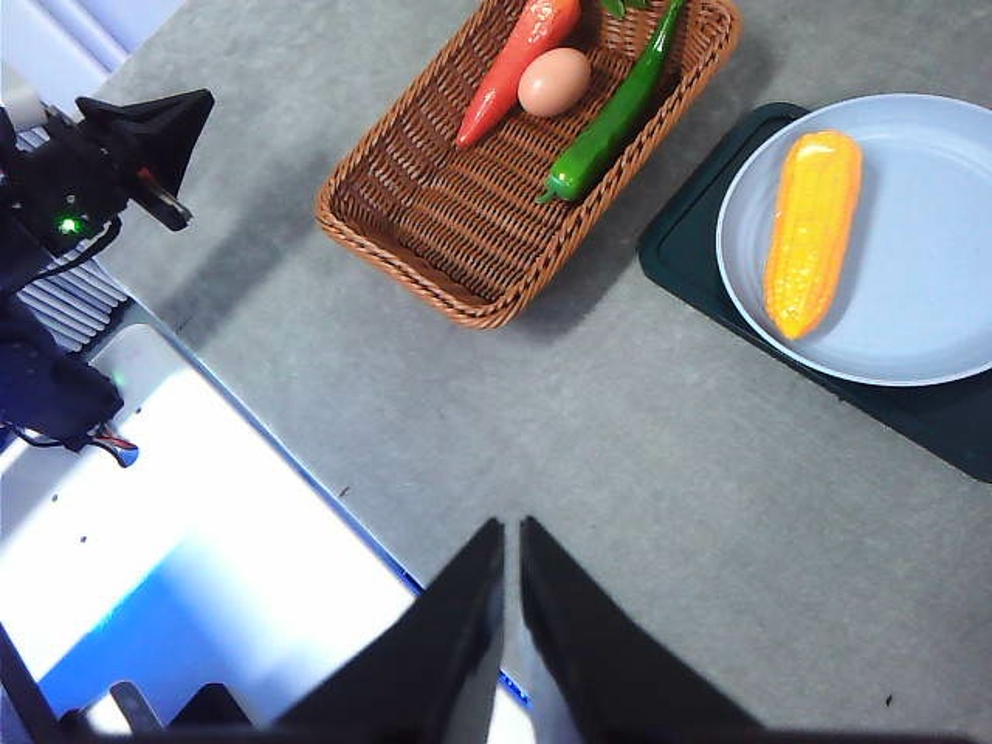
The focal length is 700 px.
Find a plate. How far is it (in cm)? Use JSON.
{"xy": [907, 321], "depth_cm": 41.9}
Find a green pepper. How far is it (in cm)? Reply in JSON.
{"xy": [577, 171], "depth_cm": 47.7}
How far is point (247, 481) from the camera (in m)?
0.529
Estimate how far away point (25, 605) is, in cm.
52.3
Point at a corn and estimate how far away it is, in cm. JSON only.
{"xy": [822, 171], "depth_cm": 42.5}
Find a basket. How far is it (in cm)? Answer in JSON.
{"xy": [445, 217], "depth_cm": 53.9}
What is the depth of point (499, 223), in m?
0.522
